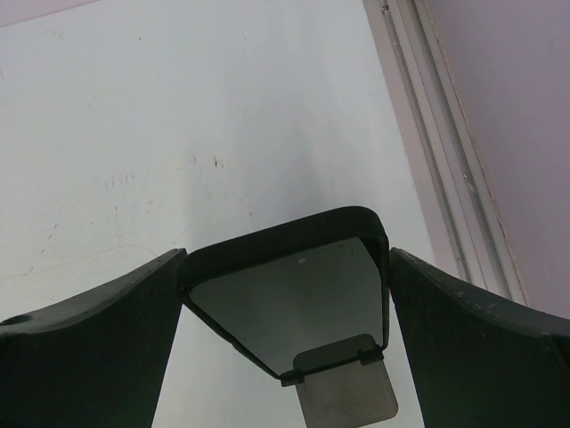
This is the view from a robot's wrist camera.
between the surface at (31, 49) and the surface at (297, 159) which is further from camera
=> The surface at (31, 49)
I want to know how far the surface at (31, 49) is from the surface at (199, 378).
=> 416 millimeters
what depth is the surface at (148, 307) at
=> 109 millimeters
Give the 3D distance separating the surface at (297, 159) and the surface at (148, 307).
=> 233 millimeters
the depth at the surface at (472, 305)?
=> 85 millimeters
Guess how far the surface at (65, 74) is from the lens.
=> 386 millimeters
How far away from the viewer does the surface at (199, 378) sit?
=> 284 millimeters
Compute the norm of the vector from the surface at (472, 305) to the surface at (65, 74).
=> 459 millimeters
